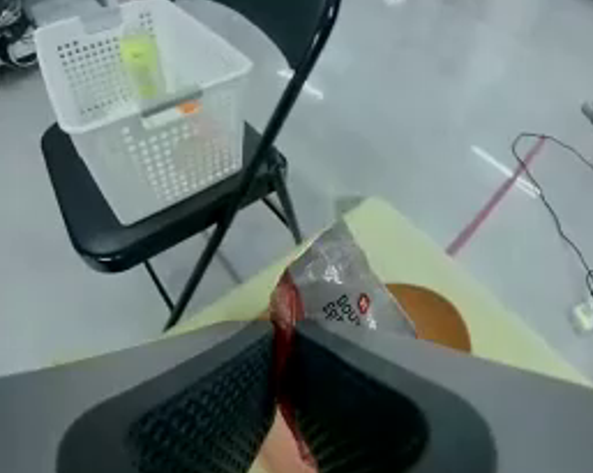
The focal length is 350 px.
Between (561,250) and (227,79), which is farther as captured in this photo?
(561,250)

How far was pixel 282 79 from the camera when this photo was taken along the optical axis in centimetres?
145.0

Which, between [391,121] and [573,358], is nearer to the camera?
[573,358]

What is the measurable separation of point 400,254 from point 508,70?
1898mm

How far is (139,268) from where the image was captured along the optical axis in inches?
36.16

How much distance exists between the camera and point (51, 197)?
39.42 inches

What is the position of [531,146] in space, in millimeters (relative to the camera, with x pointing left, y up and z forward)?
(-1039, 348, 1339)

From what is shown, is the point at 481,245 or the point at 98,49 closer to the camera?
the point at 98,49

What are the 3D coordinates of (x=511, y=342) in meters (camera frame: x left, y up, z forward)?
(-0.282, -0.152, 0.436)

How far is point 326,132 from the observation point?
1282 mm

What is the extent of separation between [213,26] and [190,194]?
1.625m

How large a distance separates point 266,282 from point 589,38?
3659 millimetres

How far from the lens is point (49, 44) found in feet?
1.537

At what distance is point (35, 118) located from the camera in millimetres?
1177

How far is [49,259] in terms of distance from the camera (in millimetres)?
897

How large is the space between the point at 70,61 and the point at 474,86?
5.766ft

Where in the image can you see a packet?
(347, 275)

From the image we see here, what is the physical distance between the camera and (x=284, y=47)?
1.427 feet
